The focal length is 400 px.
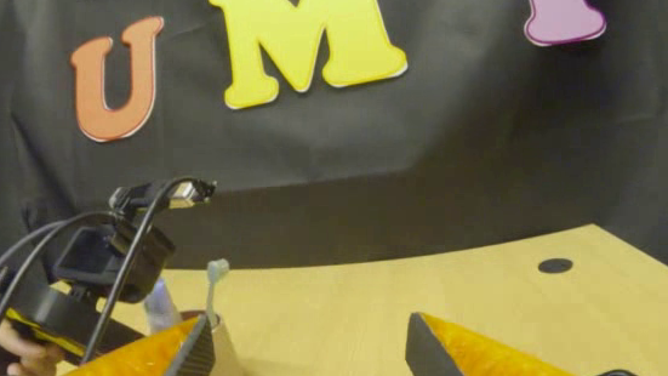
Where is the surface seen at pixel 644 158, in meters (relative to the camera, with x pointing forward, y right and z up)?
(0.531, 0.563, 0.040)

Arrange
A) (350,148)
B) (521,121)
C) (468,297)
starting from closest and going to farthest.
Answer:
1. (468,297)
2. (521,121)
3. (350,148)

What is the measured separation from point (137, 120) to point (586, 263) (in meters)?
0.917

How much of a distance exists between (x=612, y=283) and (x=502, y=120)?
0.346 m

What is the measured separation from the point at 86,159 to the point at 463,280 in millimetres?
891

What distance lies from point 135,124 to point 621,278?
965mm

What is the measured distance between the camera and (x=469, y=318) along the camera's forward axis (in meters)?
0.437

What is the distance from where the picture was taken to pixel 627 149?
54.0 cm

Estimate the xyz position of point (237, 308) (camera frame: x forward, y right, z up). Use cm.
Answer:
(58.9, -15.3, -22.5)

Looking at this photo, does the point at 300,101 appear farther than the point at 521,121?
Yes

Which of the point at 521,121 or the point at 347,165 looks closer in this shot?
the point at 521,121

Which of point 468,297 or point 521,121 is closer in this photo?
point 468,297

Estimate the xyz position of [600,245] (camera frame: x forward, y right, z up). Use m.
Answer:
(0.520, 0.436, -0.120)

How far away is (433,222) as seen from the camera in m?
0.670

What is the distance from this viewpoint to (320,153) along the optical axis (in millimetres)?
685

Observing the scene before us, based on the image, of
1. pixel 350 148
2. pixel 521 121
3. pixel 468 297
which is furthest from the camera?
pixel 350 148

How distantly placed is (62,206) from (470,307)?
996 millimetres

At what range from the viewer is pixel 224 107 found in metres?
0.723

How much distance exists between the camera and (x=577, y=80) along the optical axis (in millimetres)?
537

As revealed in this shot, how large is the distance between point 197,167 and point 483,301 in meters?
0.588

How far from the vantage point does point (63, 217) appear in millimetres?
866

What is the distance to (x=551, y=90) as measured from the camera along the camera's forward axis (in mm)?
555

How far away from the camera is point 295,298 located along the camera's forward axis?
59.8cm
